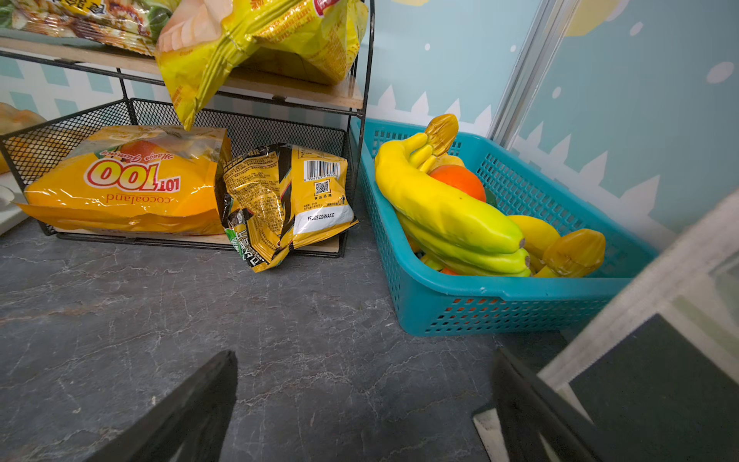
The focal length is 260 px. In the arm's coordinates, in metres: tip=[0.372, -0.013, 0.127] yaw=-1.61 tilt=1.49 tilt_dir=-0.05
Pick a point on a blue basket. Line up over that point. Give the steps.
Blue basket: pixel (442, 305)
Spot straight below the gripper: below the picture
Error right in the picture ≈ 0.069 m
Error up in the picture ≈ 0.078 m
Picture right, in the arm's axes = (cos(yaw), sin(yaw)) = (cos(-1.61), sin(-1.61)) = (-0.039, -0.999)
Picture up, in the arm's axes = (-sin(yaw), cos(yaw)) = (0.999, -0.039)
Move = error right × picture right + error up × picture up = 0.069 × (-0.039, -0.999) + 0.078 × (0.999, -0.039) = (0.075, -0.072) m
Goal = tip + move = (0.372, -0.013) + (0.075, -0.072) = (0.447, -0.085) m
Length of the move = √(0.075² + (-0.072)²) = 0.104 m
Lined up already (within 0.02 m)? 0.104 ≥ 0.02, so no
